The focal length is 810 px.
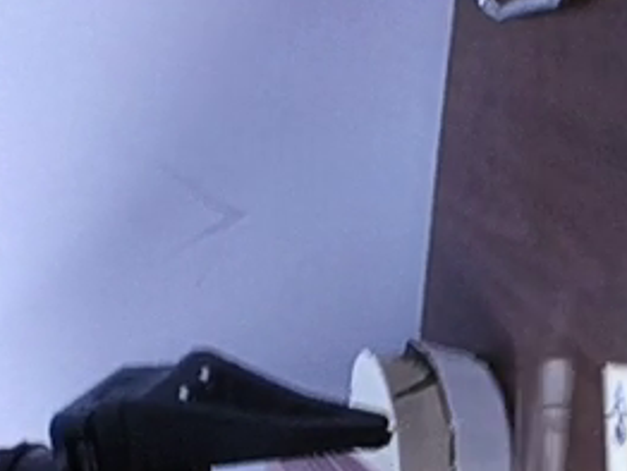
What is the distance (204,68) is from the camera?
0.610 meters

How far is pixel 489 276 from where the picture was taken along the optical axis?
50.9cm

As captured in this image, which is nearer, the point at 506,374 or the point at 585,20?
the point at 585,20

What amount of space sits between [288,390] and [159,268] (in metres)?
0.409

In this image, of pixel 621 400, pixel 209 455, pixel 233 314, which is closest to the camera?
pixel 209 455

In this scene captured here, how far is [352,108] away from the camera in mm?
631

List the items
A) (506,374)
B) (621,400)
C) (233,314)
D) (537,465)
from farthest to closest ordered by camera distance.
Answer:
(233,314) → (506,374) → (537,465) → (621,400)

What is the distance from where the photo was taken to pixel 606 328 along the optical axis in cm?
36.7

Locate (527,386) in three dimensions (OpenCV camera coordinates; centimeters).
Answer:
(12.4, 8.7, 45.5)

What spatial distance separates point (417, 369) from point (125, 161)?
0.287 metres

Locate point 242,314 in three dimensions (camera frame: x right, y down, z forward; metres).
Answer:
(-0.060, 0.065, 0.685)

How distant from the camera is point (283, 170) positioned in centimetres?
64.5

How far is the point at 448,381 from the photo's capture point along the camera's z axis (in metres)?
0.479

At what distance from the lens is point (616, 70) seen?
357 millimetres

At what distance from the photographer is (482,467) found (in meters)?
0.461

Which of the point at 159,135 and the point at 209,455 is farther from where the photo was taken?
the point at 159,135

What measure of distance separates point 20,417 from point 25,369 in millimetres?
48

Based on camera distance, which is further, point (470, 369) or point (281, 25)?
point (281, 25)

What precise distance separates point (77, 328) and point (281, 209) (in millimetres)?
199

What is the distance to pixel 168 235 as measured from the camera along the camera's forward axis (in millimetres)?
654

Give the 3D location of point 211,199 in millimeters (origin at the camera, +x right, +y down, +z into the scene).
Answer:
(-81, -29, 648)

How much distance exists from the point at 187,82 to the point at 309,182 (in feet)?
0.414

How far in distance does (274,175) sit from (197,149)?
64 millimetres
